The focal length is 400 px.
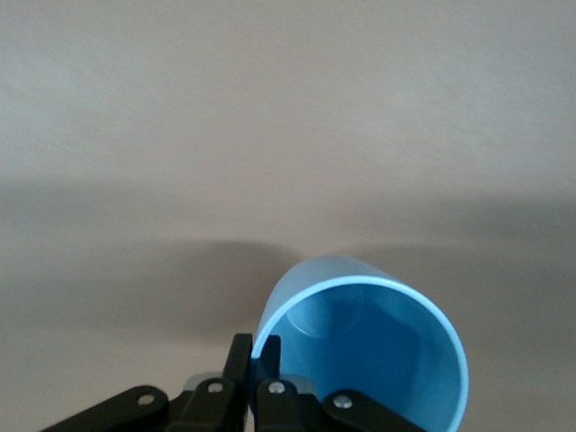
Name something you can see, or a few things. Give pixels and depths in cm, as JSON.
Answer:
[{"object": "blue cup", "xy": [370, 353], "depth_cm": 21.3}]

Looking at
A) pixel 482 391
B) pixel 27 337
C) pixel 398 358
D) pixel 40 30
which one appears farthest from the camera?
pixel 482 391

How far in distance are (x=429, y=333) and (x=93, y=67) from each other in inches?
10.32

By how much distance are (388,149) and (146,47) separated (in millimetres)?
181

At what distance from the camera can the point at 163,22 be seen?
0.264 metres

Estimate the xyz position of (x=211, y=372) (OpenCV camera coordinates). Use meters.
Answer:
(-0.060, 0.122, 0.306)

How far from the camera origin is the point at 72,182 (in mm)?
277

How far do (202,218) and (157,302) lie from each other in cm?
7.3

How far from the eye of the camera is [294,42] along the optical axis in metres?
0.270

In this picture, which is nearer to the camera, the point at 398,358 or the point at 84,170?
the point at 398,358

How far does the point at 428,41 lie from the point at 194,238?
214 mm

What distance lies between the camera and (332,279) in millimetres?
136

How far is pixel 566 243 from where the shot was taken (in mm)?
300

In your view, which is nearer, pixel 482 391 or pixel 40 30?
pixel 40 30

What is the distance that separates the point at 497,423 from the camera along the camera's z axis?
1.061 feet

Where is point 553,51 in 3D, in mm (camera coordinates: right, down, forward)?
(184, -114, 278)

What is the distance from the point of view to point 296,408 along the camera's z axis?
4.19 inches

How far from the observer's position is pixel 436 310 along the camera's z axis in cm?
13.6
